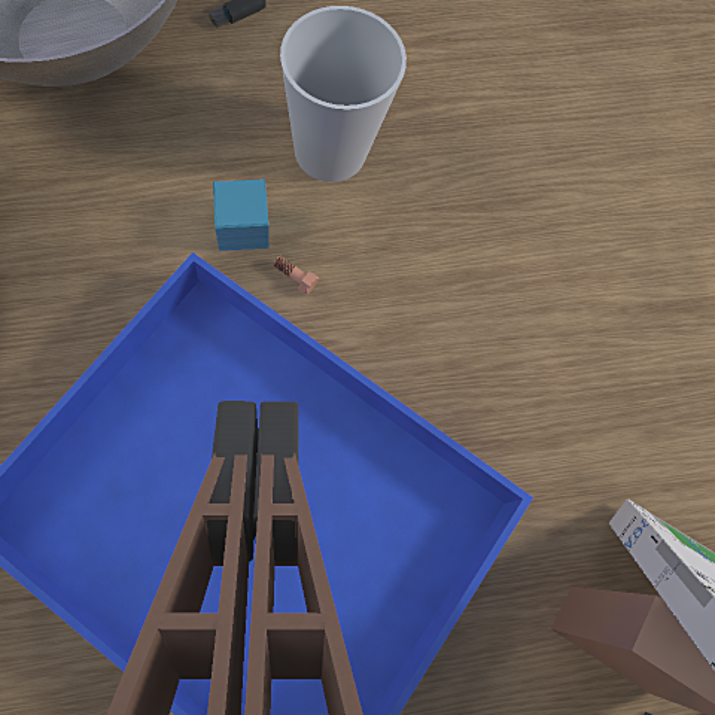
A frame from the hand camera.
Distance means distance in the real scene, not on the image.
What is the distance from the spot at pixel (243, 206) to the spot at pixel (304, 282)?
Roughly 7.2 centimetres.
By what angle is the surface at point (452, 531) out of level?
Roughly 0 deg.
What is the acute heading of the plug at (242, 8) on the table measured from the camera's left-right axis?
Roughly 34 deg.
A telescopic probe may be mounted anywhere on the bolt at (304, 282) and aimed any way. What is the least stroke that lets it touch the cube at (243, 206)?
Roughly 1.3 centimetres.
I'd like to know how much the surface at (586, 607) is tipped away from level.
Roughly 90 deg.
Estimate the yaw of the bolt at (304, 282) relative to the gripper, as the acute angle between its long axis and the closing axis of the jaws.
Roughly 37 deg.
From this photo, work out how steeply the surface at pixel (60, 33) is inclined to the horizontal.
Roughly 0 deg.
